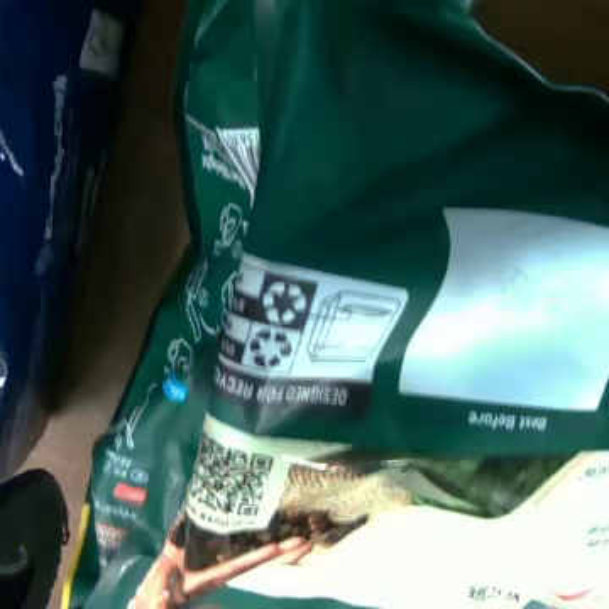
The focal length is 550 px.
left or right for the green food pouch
right
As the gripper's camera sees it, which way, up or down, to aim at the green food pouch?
up
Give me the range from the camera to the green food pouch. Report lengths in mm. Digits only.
114
